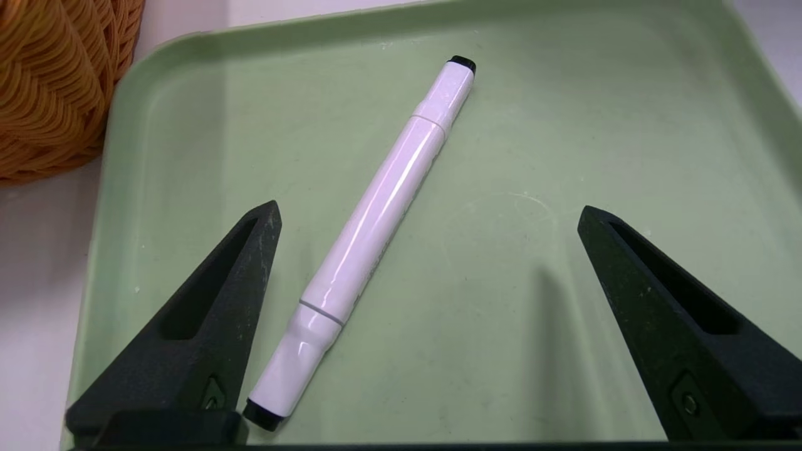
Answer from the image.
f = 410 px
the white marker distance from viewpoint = 12.9 centimetres
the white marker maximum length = 15.1 centimetres
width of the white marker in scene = 1.6 centimetres
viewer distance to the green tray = 16.8 centimetres
